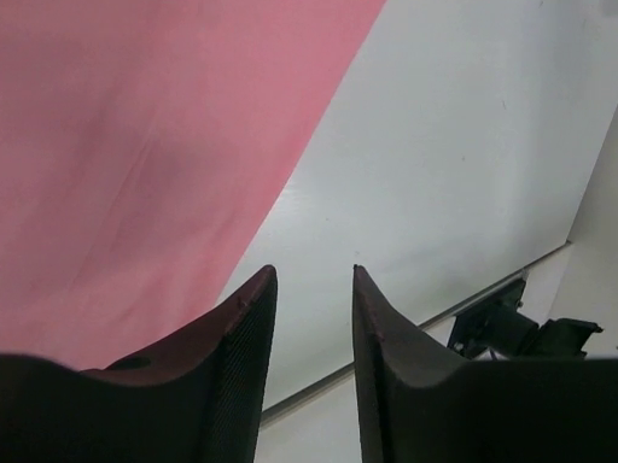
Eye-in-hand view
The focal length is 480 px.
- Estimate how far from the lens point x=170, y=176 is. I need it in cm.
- 24.9 cm
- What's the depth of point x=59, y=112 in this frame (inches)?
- 8.0 in
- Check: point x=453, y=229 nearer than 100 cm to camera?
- yes
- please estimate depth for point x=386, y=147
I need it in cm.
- 35.8 cm
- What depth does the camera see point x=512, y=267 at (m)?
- 0.655 m
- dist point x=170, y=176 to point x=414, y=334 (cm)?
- 18.9 cm
